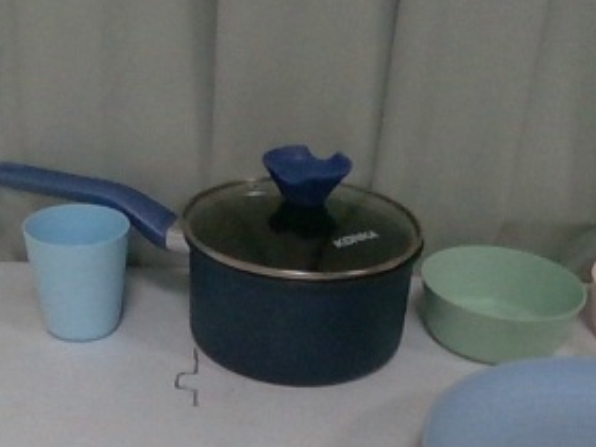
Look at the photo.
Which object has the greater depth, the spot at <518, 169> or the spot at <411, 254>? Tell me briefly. Probably the spot at <518, 169>.
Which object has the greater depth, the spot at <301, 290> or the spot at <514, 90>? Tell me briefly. Probably the spot at <514, 90>.
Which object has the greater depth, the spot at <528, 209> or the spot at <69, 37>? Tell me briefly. Probably the spot at <528, 209>.
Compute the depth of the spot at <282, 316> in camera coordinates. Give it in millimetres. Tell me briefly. Looks like 554 mm.
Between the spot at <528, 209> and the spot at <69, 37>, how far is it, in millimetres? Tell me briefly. Around 388 mm.
